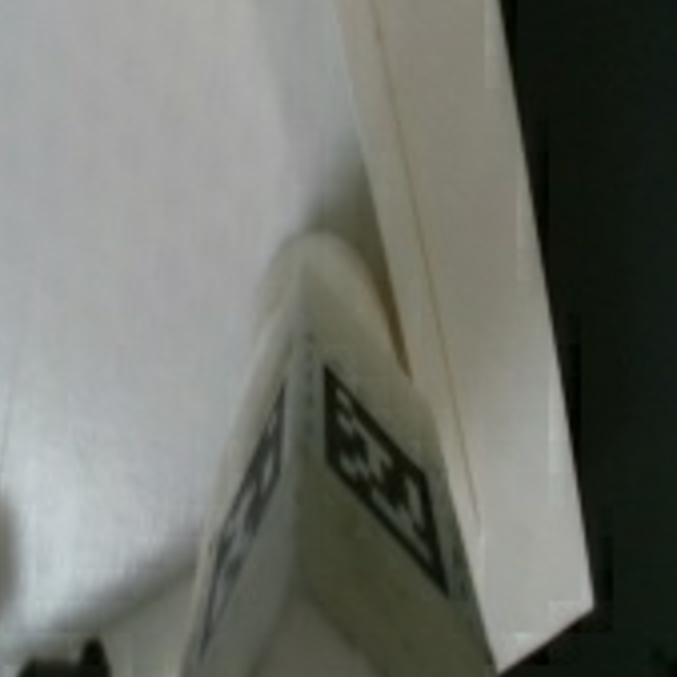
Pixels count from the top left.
Q1. Find which of point (286, 330) and point (482, 566) lies farther from the camera.
A1. Point (482, 566)

Q2. Determine the distance from point (286, 330) to point (86, 470).
A2. 7.1 cm

Q3. I want to know how far point (86, 470) is from the camera.
A3. 15.3 cm

Q4. Let me know the depth of point (14, 338).
A4. 14.7 cm

Q5. distance point (530, 178) and point (10, 650)
A5. 14.5 cm

Q6. I want to know how far point (58, 258) is from the camera.
A6. 14.4 cm

Q7. What's the distance between point (58, 258) and point (482, 566)?
A7. 10.2 cm

